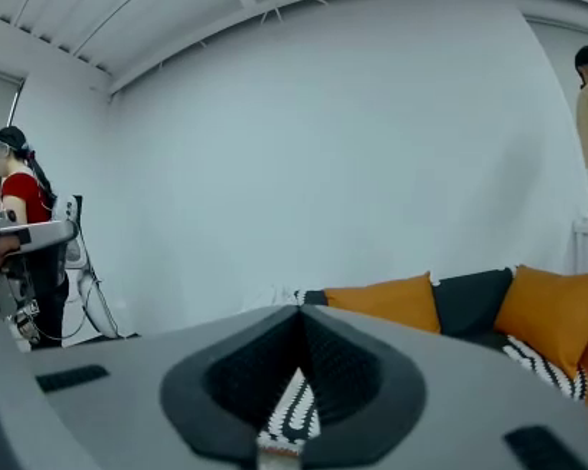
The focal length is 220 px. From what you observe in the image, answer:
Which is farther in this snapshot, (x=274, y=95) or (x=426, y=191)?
(x=274, y=95)

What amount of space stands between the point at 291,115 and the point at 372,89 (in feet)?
1.63

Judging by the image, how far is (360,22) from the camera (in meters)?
0.96

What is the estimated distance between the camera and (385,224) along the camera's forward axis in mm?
1064

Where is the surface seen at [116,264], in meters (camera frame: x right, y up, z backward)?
(-1.721, -0.338, -1.813)

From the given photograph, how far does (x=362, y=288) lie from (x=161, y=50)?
90.36 inches

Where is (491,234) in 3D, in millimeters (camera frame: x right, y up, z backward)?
(1020, -32, -889)

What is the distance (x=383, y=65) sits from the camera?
96.4 cm

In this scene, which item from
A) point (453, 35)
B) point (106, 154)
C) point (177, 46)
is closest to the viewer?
point (453, 35)

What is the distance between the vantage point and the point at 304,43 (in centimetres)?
109.1

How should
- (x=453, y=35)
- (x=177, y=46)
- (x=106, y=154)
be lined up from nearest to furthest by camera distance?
(x=453, y=35)
(x=177, y=46)
(x=106, y=154)

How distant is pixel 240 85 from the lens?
1.26m

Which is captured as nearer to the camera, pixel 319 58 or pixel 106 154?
pixel 319 58

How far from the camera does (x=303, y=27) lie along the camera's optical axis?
1.08 m

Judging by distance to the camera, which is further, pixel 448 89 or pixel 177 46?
pixel 177 46

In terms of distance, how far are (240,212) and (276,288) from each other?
0.51 meters

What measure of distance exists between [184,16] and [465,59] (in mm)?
2014

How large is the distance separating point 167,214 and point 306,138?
1.18 metres

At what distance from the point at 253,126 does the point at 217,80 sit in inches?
21.71

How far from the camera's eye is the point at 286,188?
1.21 metres

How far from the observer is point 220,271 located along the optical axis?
140.3cm

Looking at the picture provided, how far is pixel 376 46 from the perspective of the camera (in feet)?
3.14

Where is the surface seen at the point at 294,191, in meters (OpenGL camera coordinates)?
(0.003, 0.246, -1.199)
